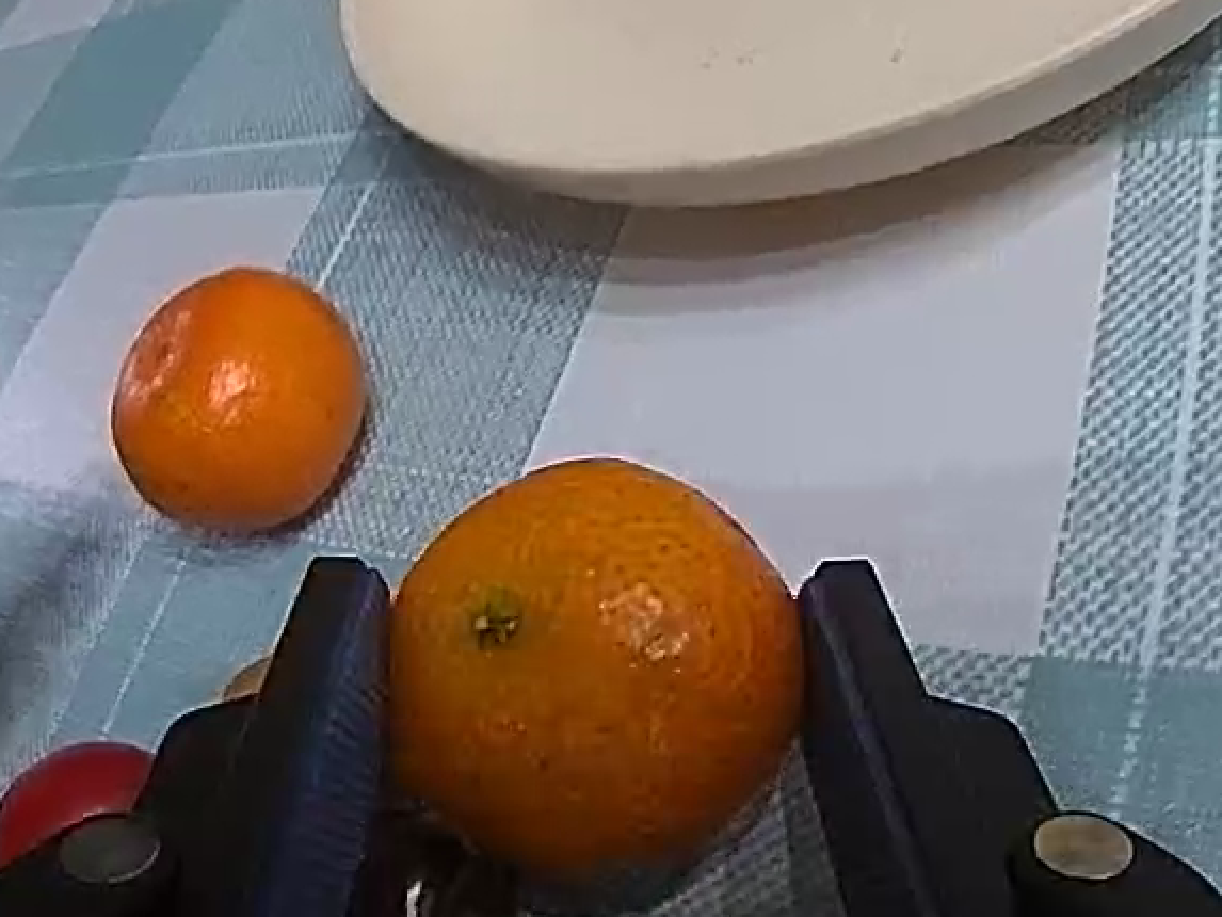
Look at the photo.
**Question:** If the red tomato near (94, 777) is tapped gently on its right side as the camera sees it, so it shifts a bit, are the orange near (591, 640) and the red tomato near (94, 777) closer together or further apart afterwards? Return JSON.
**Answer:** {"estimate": "further apart"}

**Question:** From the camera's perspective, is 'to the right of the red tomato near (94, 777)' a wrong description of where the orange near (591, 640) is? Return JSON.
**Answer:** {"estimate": "no"}

